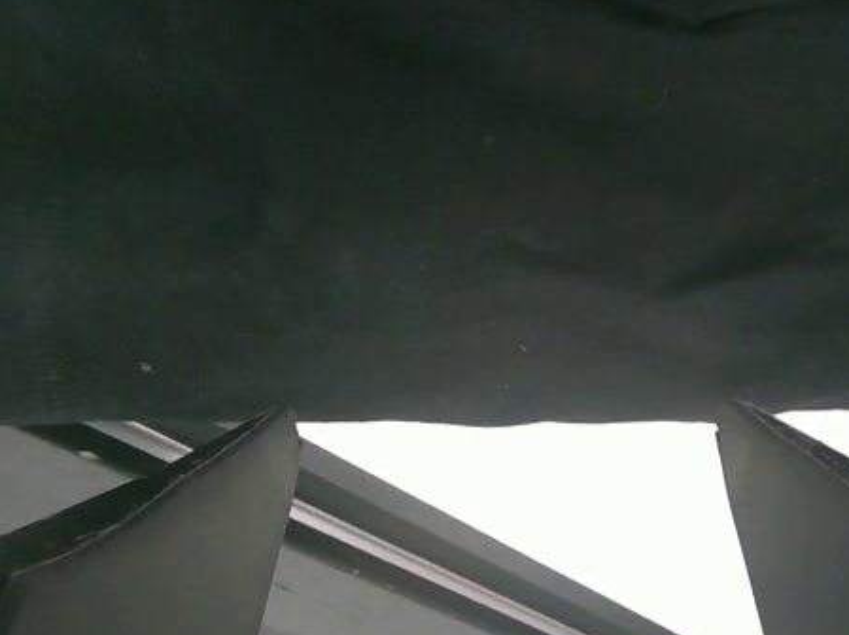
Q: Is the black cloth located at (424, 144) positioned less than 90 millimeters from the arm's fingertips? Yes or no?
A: Yes
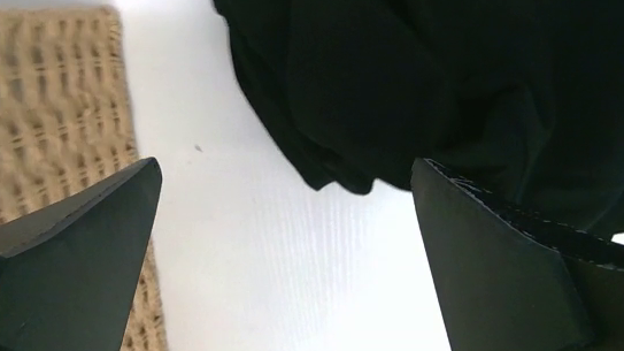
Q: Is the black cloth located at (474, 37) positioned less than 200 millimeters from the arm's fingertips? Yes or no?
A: Yes
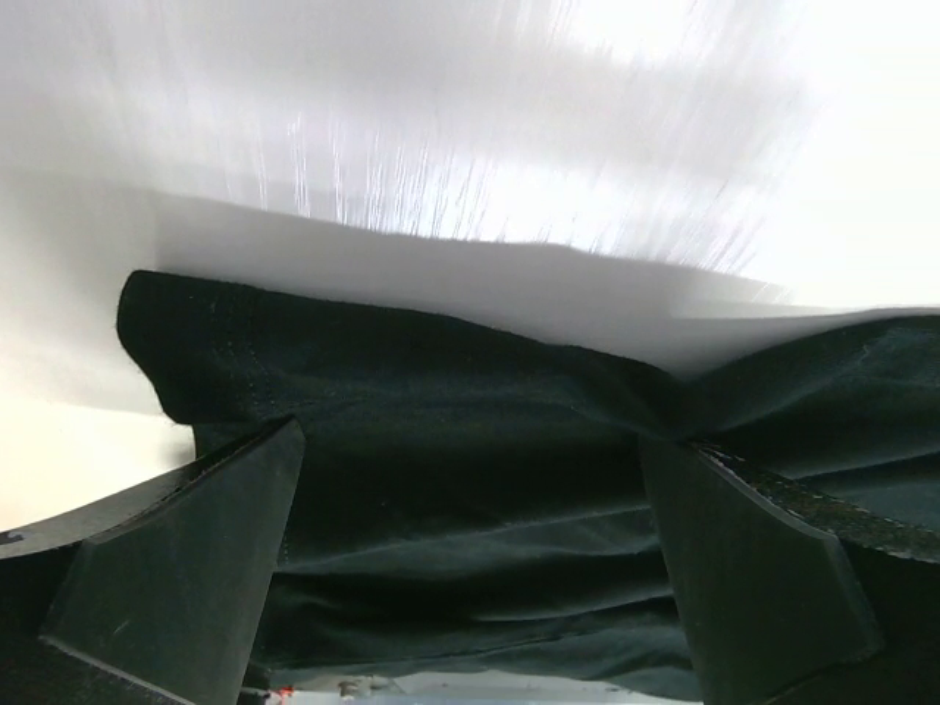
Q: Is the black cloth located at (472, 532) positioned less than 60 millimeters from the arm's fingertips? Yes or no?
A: Yes
